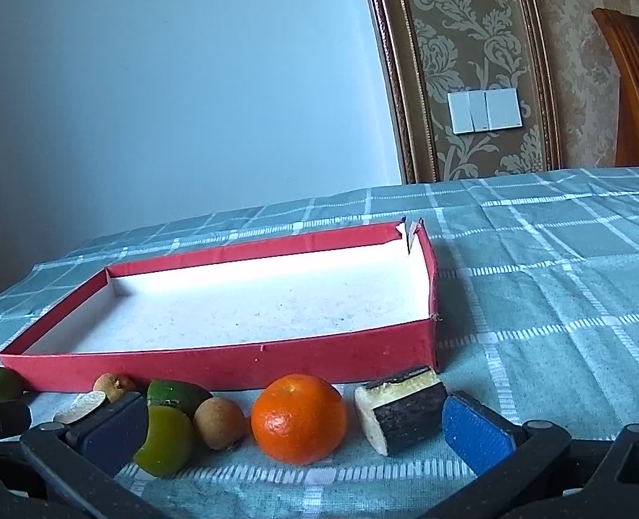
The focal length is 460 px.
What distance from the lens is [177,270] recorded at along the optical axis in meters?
0.44

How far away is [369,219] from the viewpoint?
56.4 cm

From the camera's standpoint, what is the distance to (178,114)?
35.49 inches

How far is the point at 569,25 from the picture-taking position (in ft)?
3.01

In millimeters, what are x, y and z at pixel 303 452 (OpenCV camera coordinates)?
(-6, 83, 185)

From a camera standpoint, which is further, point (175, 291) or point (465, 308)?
point (175, 291)

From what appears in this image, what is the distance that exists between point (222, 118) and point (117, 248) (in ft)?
1.24

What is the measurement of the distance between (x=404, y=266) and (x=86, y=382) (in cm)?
26.9

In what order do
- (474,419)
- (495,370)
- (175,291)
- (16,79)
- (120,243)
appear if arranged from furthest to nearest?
1. (16,79)
2. (120,243)
3. (175,291)
4. (495,370)
5. (474,419)

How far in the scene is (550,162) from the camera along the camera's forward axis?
37.42 inches

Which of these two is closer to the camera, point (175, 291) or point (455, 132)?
point (175, 291)

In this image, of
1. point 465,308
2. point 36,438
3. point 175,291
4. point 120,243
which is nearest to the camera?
point 36,438

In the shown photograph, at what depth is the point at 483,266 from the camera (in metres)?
0.37

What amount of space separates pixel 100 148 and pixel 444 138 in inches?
28.83

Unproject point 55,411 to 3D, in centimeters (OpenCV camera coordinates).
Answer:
(-18.1, 10.2, 26.5)

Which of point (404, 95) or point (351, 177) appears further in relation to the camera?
point (351, 177)

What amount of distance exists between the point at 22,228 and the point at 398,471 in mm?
1052

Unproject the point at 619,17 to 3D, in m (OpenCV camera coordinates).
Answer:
(0.783, -0.641, 0.879)

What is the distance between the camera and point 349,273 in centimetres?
39.6

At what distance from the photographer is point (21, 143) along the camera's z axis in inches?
34.03

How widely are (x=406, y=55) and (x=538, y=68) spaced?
32.4cm

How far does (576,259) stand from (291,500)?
305mm

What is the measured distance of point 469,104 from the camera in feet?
2.92
